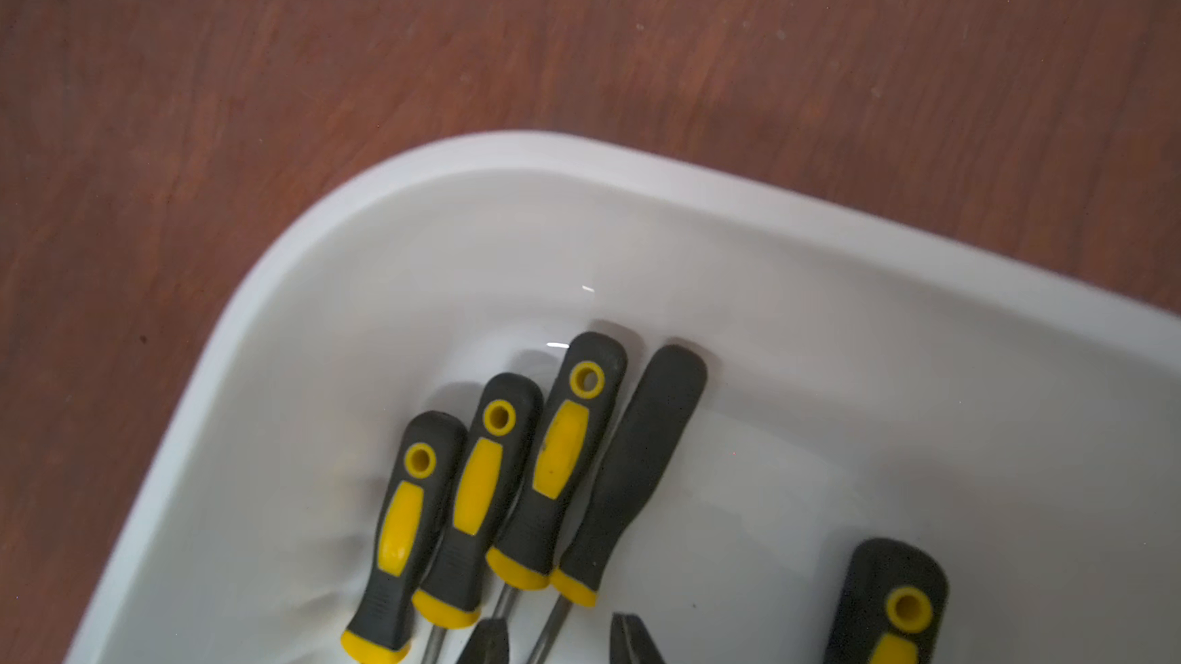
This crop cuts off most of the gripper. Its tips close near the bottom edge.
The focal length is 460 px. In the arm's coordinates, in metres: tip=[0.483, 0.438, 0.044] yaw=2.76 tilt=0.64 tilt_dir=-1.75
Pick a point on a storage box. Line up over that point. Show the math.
Storage box: at (370, 198)
Spot straight below the gripper: (585, 617)
Offset right in the picture: about -0.024 m
Offset up in the picture: about 0.071 m
Picture right, in the arm's axes = (cos(yaw), sin(yaw)) = (cos(2.76), sin(2.76)) = (-0.928, 0.372)
Picture up, in the arm's axes = (-sin(yaw), cos(yaw)) = (-0.372, -0.928)
Move = offset right * picture right + offset up * picture up = -0.024 * (-0.928, 0.372) + 0.071 * (-0.372, -0.928) = (-0.004, -0.075) m
Goal = tip + move = (0.483, 0.438) + (-0.004, -0.075) = (0.479, 0.363) m
Length of the move = sqrt((-0.004)^2 + (-0.075)^2) = 0.075 m
Lined up to begin with (within 0.02 m)? 0.075 >= 0.02, so no
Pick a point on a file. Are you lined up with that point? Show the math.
File: at (639, 466)
Spot straight below the gripper: (585, 617)
Offset right in the picture: about 0.014 m
Offset up in the picture: about 0.035 m
Picture right, in the arm's axes = (cos(yaw), sin(yaw)) = (cos(2.76), sin(2.76)) = (-0.928, 0.372)
Picture up, in the arm's axes = (-sin(yaw), cos(yaw)) = (-0.372, -0.928)
Move = offset right * picture right + offset up * picture up = 0.014 * (-0.928, 0.372) + 0.035 * (-0.372, -0.928) = (-0.026, -0.027) m
Goal = tip + move = (0.483, 0.438) + (-0.026, -0.027) = (0.457, 0.411) m
Length of the move = sqrt((-0.026)^2 + (-0.027)^2) = 0.037 m
Lined up (within 0.02 m)? 0.037 >= 0.02, so no
